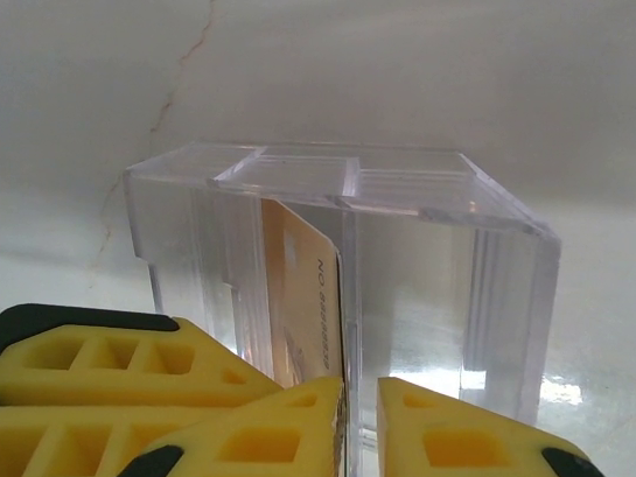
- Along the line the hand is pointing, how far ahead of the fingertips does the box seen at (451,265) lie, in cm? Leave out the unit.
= 4.8
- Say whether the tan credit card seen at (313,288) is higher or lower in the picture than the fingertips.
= higher
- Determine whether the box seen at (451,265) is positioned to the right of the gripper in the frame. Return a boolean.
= true
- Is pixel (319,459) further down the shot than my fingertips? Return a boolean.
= true
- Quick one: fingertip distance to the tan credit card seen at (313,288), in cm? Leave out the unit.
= 2.6
